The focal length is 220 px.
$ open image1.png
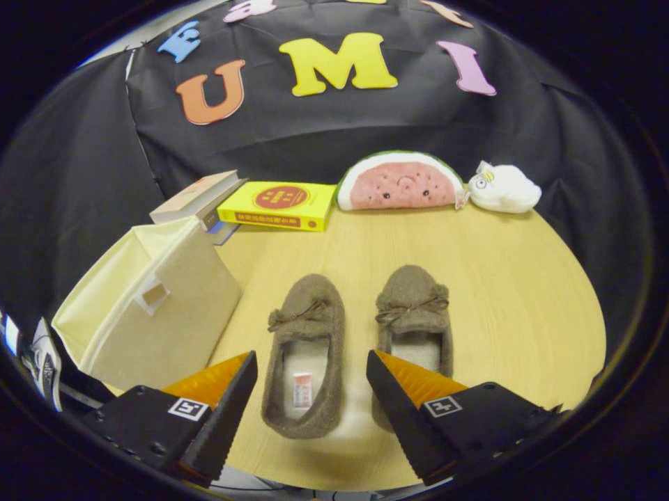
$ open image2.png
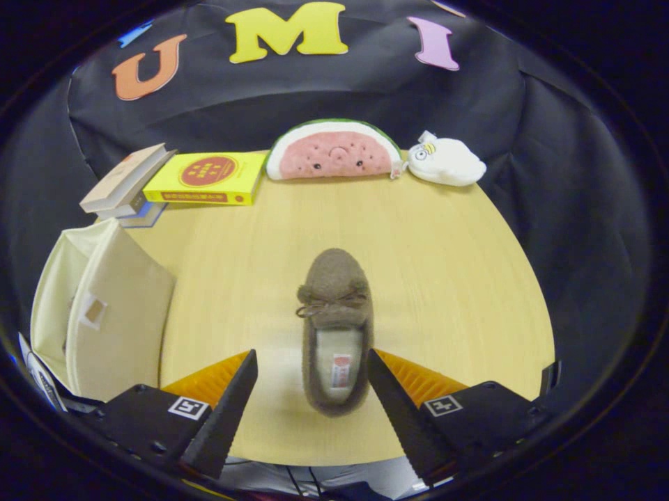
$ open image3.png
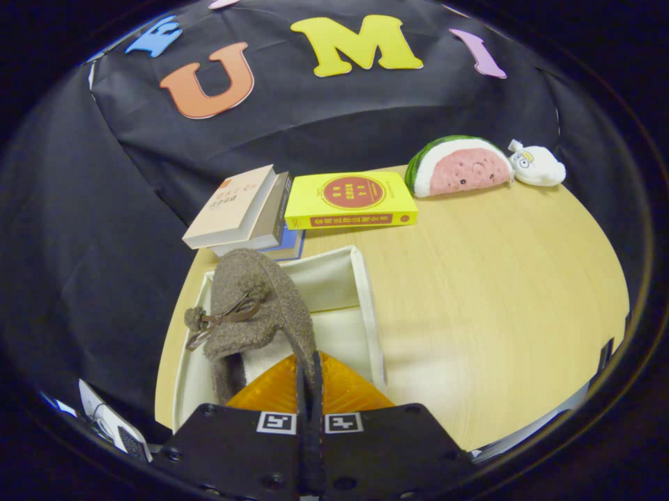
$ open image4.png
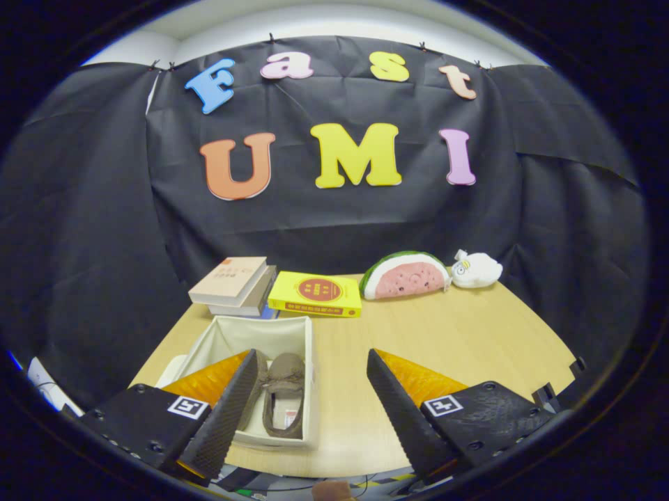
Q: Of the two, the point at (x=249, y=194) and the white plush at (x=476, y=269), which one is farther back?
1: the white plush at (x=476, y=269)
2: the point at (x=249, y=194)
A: 2
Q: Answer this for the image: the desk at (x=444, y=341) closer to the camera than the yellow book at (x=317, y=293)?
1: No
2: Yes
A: 2
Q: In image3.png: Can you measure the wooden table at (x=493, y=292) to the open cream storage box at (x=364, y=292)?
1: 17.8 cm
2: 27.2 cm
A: 2
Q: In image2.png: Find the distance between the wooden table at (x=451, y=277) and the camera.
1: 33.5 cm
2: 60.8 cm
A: 1
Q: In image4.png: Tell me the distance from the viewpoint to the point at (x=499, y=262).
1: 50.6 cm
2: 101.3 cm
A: 2
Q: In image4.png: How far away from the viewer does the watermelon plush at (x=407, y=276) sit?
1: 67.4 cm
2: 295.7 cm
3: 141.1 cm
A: 1
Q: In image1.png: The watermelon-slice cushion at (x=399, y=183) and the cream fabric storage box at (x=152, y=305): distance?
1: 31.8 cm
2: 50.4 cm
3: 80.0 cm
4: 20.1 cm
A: 2
